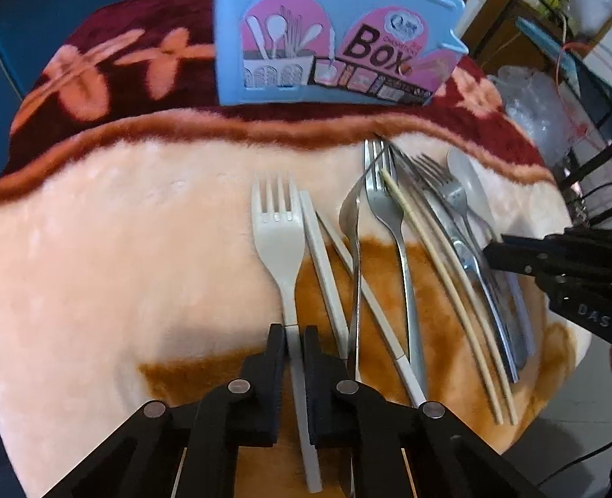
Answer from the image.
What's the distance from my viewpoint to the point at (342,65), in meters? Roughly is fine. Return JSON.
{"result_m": 0.15}
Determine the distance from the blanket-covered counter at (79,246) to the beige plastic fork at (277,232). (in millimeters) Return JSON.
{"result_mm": 112}
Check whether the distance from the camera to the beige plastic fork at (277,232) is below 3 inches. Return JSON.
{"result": false}
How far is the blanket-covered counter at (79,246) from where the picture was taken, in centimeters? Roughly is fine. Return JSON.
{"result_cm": 11}
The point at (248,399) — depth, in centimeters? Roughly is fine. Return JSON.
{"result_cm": 7}
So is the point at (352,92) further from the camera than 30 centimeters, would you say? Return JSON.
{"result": false}
